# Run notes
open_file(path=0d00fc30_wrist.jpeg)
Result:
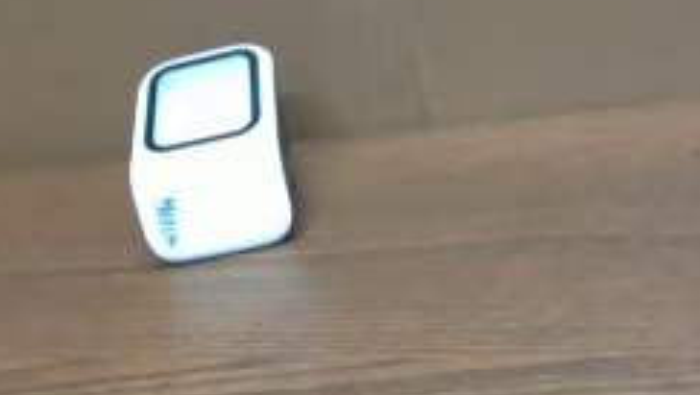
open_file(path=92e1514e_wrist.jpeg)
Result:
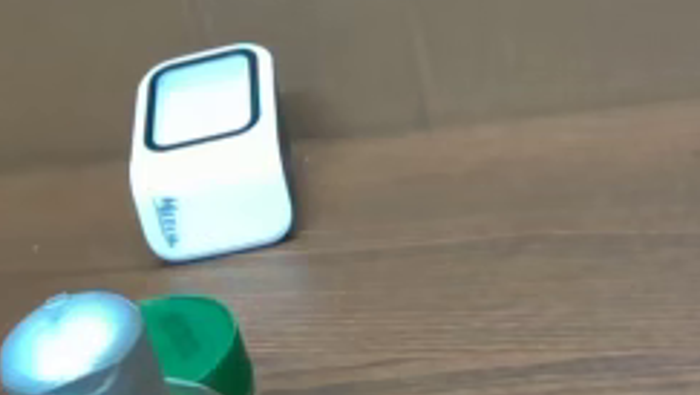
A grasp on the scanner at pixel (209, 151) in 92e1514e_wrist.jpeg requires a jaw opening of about 9 cm.
